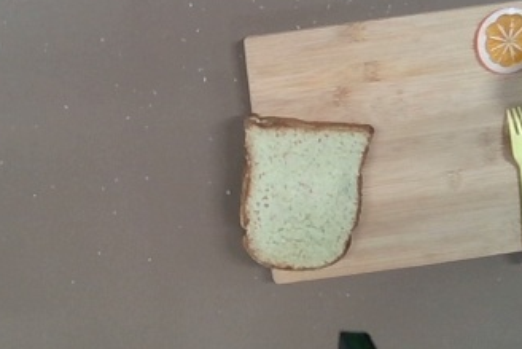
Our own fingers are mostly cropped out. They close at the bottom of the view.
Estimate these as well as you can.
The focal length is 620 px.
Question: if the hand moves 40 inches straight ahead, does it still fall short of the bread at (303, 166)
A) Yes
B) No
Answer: B

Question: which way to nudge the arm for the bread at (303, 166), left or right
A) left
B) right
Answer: B

